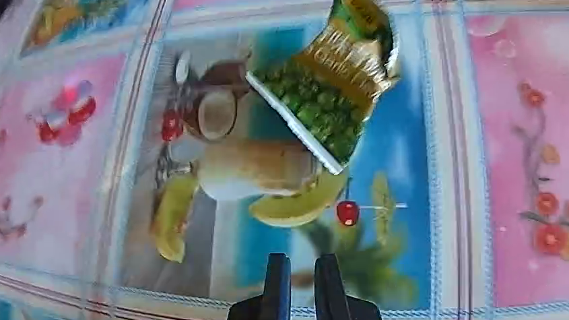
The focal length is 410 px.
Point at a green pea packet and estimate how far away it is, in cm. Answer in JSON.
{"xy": [326, 89], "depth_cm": 14.6}
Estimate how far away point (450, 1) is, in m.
0.172
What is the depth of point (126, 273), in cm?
16.4
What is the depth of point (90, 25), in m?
0.237
